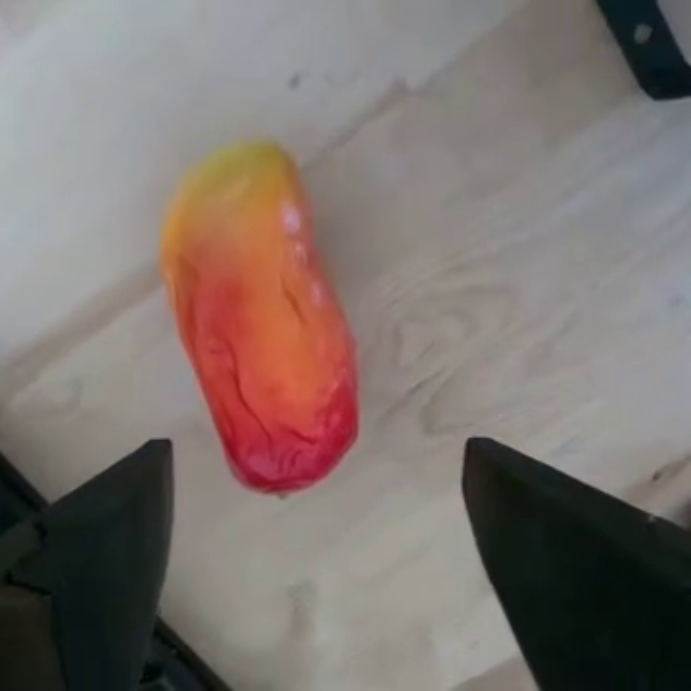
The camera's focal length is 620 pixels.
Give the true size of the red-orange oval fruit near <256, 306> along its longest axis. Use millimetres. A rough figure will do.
~111 mm
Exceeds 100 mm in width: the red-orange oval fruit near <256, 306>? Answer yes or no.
No
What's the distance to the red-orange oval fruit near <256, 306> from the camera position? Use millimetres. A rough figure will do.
~189 mm
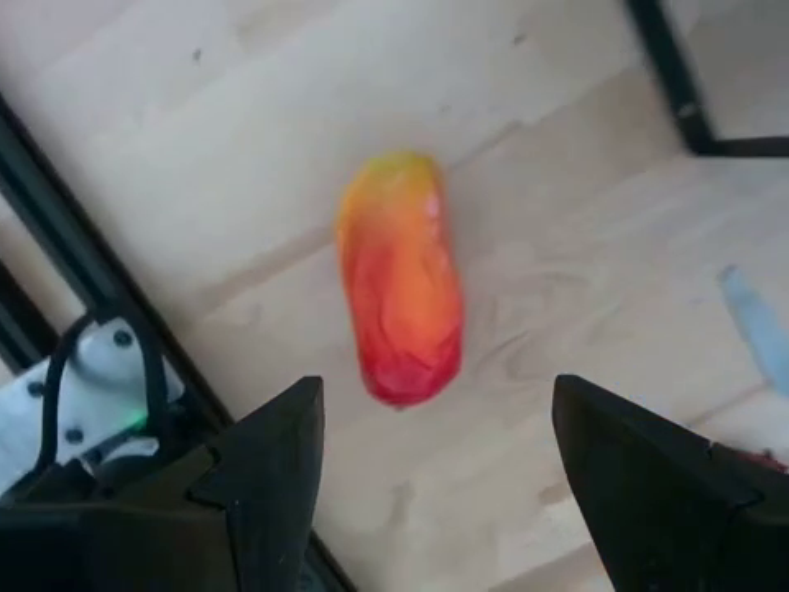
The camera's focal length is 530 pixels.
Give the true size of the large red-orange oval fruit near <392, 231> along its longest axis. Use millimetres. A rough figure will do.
~113 mm
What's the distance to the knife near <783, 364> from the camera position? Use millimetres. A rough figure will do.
~294 mm
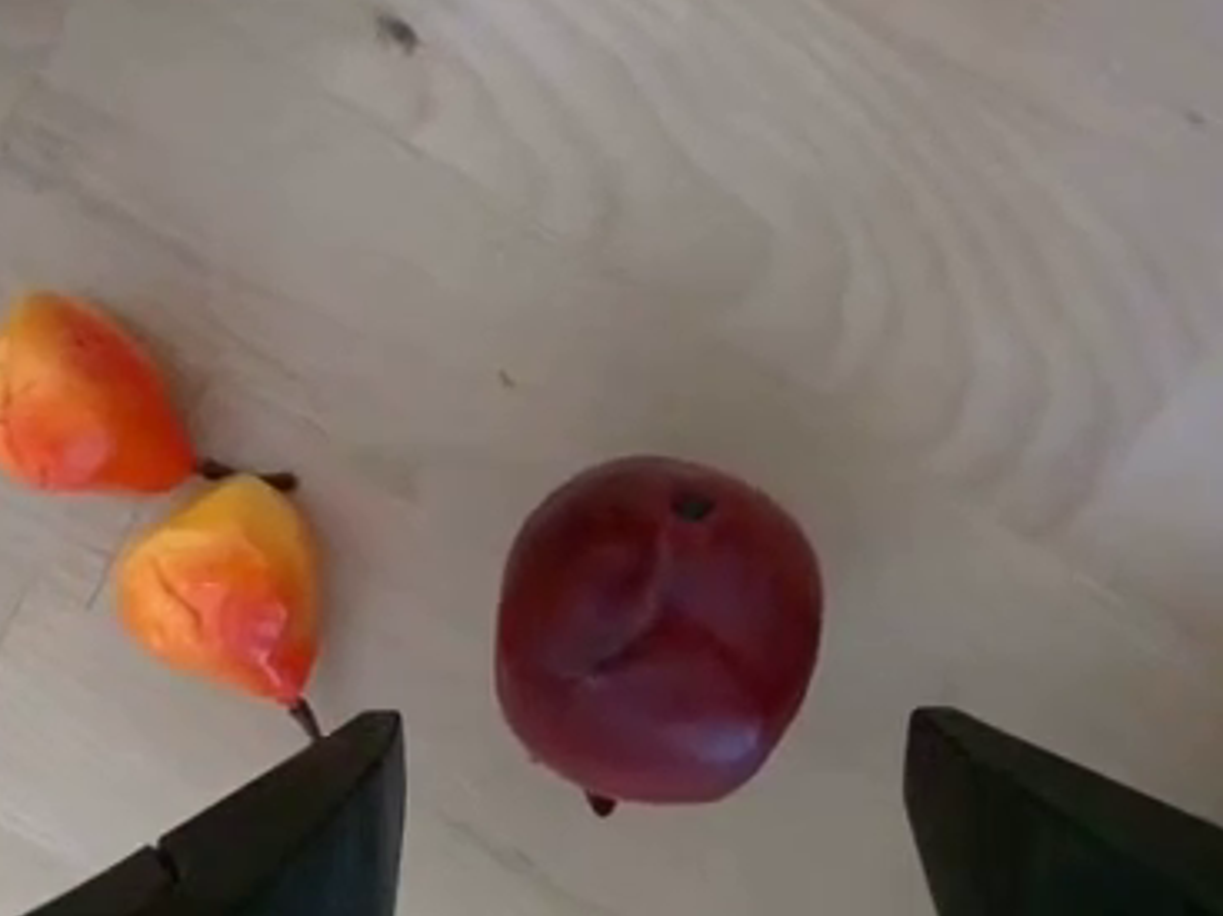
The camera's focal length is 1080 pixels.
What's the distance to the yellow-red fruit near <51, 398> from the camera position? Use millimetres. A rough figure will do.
~147 mm
